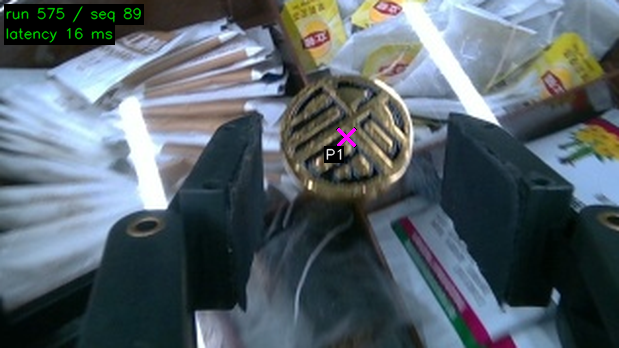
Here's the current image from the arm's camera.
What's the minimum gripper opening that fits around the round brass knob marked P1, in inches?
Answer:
1.3
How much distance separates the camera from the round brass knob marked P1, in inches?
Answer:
4.2
